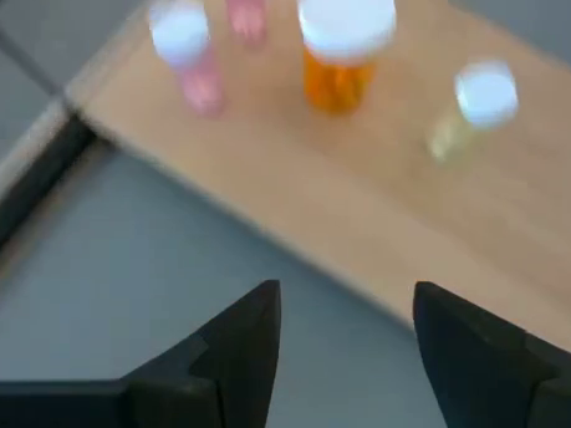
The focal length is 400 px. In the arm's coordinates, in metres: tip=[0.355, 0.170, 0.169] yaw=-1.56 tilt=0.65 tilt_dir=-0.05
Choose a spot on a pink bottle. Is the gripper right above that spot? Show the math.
Pink bottle: pixel (179, 24)
Where the gripper would land: (318, 330)
Error right in the image ≈ -0.070 m
Error up in the image ≈ 0.131 m
Image right, in the arm's axes = (cos(yaw), sin(yaw)) = (cos(-1.56), sin(-1.56)) = (0.011, -1.000)
Image up, in the arm's axes = (-sin(yaw), cos(yaw)) = (1.000, 0.011)
Move = error right × image right + error up × image up = -0.070 × (0.011, -1.000) + 0.131 × (1.000, 0.011) = (0.130, 0.071) m
Goal = tip + move = (0.355, 0.170) + (0.130, 0.071) = (0.485, 0.241) m
Distance to move = √(0.130² + 0.071²) = 0.148 m
Lined up (within 0.02 m)? 0.148 ≥ 0.02, so no
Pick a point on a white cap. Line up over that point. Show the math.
White cap: pixel (487, 93)
Where the gripper would land: (318, 330)
Error right in the image ≈ 0.072 m
Error up in the image ≈ 0.098 m
Image right, in the arm's axes = (cos(yaw), sin(yaw)) = (cos(-1.56), sin(-1.56)) = (0.011, -1.000)
Image up, in the arm's axes = (-sin(yaw), cos(yaw)) = (1.000, 0.011)
Move = error right × image right + error up × image up = 0.072 × (0.011, -1.000) + 0.098 × (1.000, 0.011) = (0.099, -0.071) m
Goal = tip + move = (0.355, 0.170) + (0.099, -0.071) = (0.454, 0.099) m
Distance to move = √(0.099² + (-0.071)²) = 0.122 m
Lined up before moving (within 0.02 m)? 0.122 ≥ 0.02, so no
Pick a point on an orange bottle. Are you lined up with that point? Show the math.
Orange bottle: pixel (346, 25)
Where the gripper would land: (318, 330)
Error right in the image ≈ 0.007 m
Error up in the image ≈ 0.128 m
Image right, in the arm's axes = (cos(yaw), sin(yaw)) = (cos(-1.56), sin(-1.56)) = (0.011, -1.000)
Image up, in the arm's axes = (-sin(yaw), cos(yaw)) = (1.000, 0.011)
Move = error right × image right + error up × image up = 0.007 × (0.011, -1.000) + 0.128 × (1.000, 0.011) = (0.128, -0.006) m
Goal = tip + move = (0.355, 0.170) + (0.128, -0.006) = (0.483, 0.164) m
Distance to move = √(0.128² + (-0.006)²) = 0.128 m
Lined up (within 0.02 m)? 0.128 ≥ 0.02, so no
